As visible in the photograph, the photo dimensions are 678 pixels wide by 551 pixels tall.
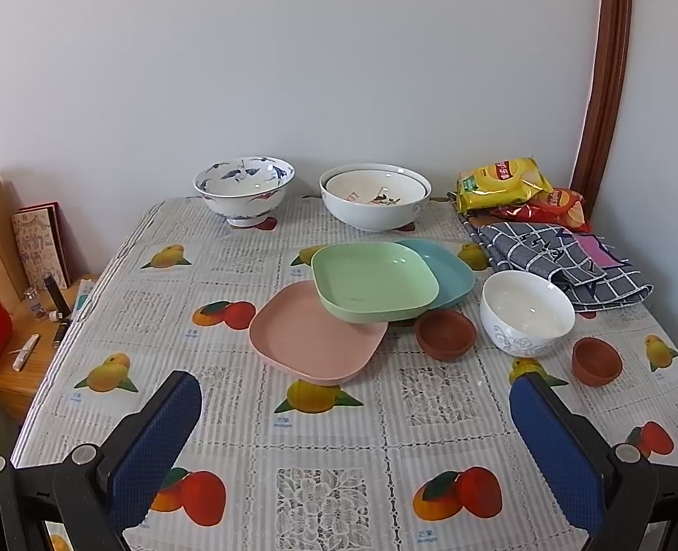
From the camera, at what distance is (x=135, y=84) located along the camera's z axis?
593 millimetres

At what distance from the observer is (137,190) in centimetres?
72.3

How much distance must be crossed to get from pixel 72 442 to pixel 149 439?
0.344 meters

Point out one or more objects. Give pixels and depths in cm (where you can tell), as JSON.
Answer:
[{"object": "folded checked cloth", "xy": [561, 260]}, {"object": "blue-patterned bowl", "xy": [243, 188]}, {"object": "large white bowl", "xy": [374, 195]}, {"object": "teal plate", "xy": [444, 265], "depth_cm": 52.9}, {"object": "pink plate", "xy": [312, 342], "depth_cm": 42.0}, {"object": "fruit-print cloth", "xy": [326, 453], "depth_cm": 31.4}]

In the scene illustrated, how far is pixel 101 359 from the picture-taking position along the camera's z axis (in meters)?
0.383

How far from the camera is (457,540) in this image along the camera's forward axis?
0.241 meters

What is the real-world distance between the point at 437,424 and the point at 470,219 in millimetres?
434

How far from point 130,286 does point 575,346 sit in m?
0.613

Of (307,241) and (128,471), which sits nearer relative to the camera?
(128,471)

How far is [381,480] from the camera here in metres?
0.293

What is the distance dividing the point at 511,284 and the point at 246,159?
533 mm

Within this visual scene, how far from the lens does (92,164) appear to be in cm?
67.5

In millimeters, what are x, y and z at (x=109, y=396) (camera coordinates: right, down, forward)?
(-258, 135, 343)

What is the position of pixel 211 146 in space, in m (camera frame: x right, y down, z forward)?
(-0.260, -0.258, 0.689)

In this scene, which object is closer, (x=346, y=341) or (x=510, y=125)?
(x=346, y=341)

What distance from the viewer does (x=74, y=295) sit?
0.732 m

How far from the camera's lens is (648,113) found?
508 millimetres

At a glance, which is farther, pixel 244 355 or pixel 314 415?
pixel 244 355
